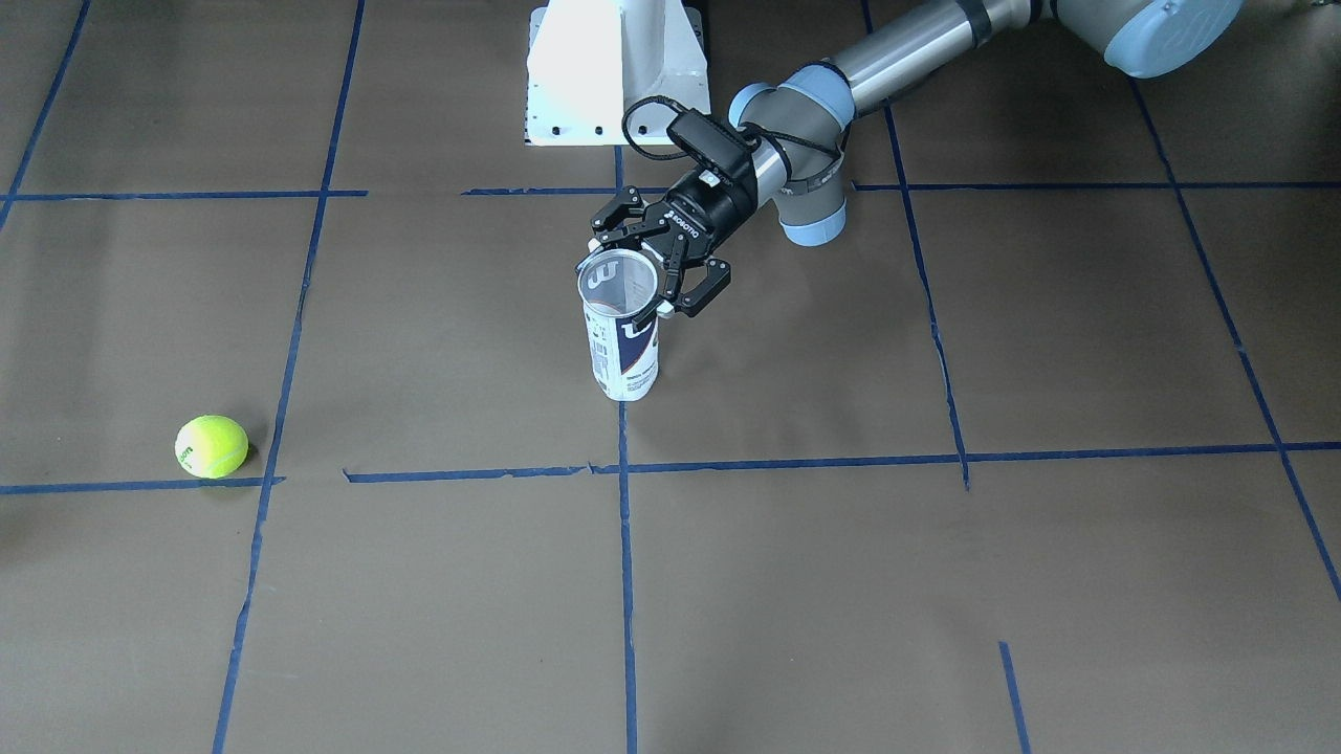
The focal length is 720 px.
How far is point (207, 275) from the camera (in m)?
0.912
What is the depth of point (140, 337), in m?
0.877
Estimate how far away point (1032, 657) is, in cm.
76.8
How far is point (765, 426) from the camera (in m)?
0.860
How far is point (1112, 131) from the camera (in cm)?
107.8
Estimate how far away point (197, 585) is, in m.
0.760
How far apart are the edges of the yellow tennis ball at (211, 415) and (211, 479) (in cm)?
7.0
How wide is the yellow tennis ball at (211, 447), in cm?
6.9
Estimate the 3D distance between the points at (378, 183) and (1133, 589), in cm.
105.3
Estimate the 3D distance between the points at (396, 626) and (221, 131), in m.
0.740
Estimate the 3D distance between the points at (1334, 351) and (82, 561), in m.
1.510
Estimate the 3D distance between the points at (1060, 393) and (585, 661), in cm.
65.0
